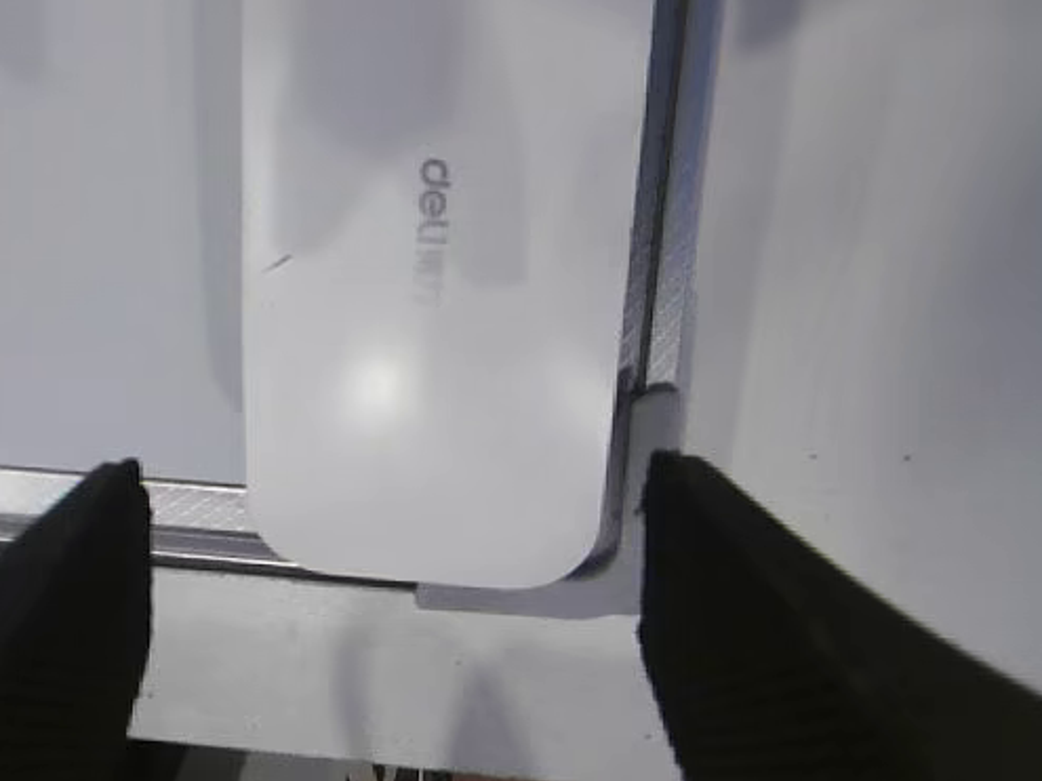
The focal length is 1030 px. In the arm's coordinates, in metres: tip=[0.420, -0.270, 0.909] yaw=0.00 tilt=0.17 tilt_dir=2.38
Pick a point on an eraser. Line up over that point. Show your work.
Eraser: pixel (438, 238)
Spot straight below the gripper: (420, 374)
Error right in the image ~ 0.002 m
Error up in the image ~ 0.022 m
Image right, in the arm's axes = (cos(yaw), sin(yaw)) = (cos(0.00), sin(0.00)) = (1.000, 0.000)
Image up, in the arm's axes = (-sin(yaw), cos(yaw)) = (0.000, 1.000)
Move = error right * image right + error up * image up = 0.002 * (1.000, 0.000) + 0.022 * (0.000, 1.000) = (0.002, 0.022) m
Goal = tip + move = (0.420, -0.270) + (0.002, 0.022) = (0.422, -0.248) m
Length of the move = sqrt(0.002**2 + 0.022**2) = 0.022 m
Lined up to begin with (within 0.02 m)? 0.022 >= 0.02, so no
